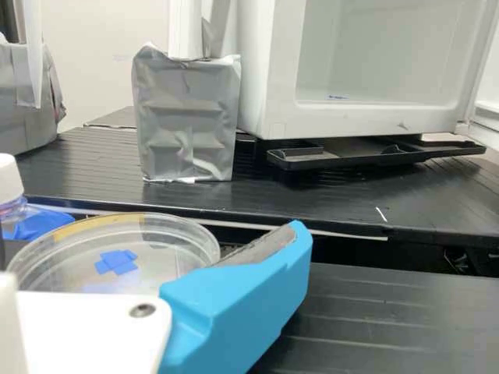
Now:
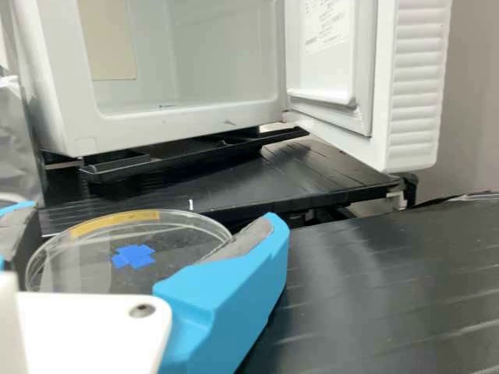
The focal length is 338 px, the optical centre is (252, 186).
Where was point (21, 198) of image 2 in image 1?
[215, 168]
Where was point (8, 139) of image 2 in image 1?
[219, 114]
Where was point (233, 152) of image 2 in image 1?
[404, 160]
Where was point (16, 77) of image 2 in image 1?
[238, 56]
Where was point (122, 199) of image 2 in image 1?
[301, 189]
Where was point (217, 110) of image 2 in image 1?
[394, 111]
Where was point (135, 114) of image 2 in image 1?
[322, 106]
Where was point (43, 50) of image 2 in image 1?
[267, 33]
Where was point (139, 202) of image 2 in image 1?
[321, 196]
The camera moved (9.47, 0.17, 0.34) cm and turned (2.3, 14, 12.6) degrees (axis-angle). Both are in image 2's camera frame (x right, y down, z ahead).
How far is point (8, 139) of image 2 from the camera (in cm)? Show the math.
In image 1: (219, 114)
Lens distortion: small
Corrected for the turn = (219, 114) rotated by (-2.3, -14, -12.6) degrees = (118, 143)
Shift in x = 118 − 8 = 110 px
Pixels from centre = 118 − 252 = -134 px
Depth = (focal length × move right − pixels from centre × move ahead) / shift = (338 × 9.47 − (-134) × 0.34) / 110 = (3200.86 − (-45.56)) / 110 = 3246.42 / 110 = 29.5 cm
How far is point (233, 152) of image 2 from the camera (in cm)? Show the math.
In image 1: (404, 160)
Lens distortion: small
Corrected for the turn = (404, 160) rotated by (-2.3, -14, -12.6) degrees = (306, 153)
Shift in x = 306 − 233 = 73 px
Pixels from centre = 306 − 252 = 54 px
Depth = (focal length × move right − pixels from centre × move ahead) / shift = (338 × 9.47 − 54 × 0.34) / 73 = (3200.86 − 18.36) / 73 = 3182.5 / 73 = 43.6 cm
